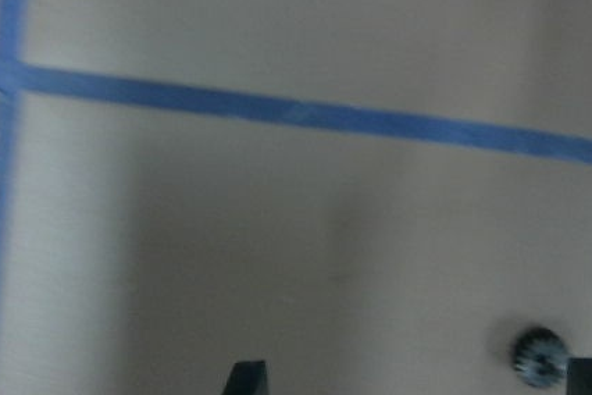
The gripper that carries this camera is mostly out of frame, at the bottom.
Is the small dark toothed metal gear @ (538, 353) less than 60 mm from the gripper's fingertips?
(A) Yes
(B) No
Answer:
B
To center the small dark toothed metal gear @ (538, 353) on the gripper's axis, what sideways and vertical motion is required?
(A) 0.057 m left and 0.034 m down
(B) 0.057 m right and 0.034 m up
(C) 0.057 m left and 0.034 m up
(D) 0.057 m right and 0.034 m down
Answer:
D
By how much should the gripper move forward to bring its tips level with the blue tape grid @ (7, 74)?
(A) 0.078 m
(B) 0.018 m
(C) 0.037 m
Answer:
A
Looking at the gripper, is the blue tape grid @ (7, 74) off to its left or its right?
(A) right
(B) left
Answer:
B
